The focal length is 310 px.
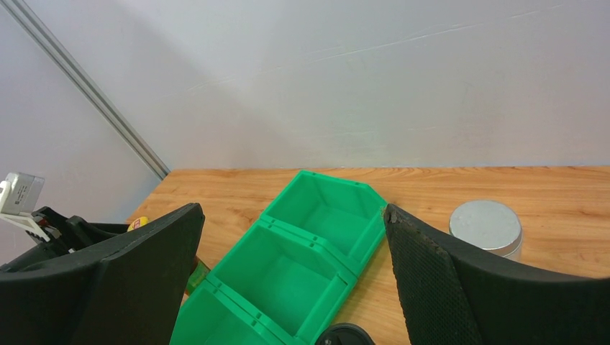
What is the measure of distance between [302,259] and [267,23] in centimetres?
37.4

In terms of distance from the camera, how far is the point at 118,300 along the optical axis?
0.086m

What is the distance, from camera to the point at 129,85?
74.7 cm

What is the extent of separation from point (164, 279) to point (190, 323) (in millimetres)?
384

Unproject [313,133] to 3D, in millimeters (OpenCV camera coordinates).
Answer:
(22, -73, 612)

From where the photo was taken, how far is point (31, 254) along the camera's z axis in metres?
0.325

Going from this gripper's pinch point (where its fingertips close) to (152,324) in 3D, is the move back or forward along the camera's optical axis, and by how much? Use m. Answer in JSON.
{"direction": "back", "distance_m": 0.045}

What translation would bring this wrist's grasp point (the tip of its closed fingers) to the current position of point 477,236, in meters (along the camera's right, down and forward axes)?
(0.160, 0.038, 0.120)

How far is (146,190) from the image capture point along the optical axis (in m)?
0.929

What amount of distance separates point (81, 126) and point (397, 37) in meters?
0.793

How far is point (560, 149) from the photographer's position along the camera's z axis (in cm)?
44.0

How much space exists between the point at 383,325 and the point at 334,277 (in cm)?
8.2

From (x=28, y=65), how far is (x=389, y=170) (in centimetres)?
83.8

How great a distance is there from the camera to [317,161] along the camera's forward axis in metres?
0.665

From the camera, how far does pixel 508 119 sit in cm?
44.0

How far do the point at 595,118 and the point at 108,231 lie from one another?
660 millimetres

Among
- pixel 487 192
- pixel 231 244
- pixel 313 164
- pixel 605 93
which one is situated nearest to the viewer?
pixel 605 93

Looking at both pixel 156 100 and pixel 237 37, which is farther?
pixel 156 100

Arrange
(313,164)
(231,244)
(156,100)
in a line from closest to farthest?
(231,244), (313,164), (156,100)

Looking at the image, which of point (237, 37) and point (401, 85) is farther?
point (237, 37)

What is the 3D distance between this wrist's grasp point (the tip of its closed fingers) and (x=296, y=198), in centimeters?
40.3

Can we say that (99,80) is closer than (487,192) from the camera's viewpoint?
No

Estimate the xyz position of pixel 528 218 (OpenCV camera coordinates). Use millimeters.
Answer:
(307, 65, 415)

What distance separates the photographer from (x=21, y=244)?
26.82 inches

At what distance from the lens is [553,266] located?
14.23 inches

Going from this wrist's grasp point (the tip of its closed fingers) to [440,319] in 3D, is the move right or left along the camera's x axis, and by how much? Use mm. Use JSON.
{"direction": "right", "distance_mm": 44}

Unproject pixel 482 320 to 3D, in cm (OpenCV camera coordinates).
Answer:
(3.8, 3.2, 6.5)
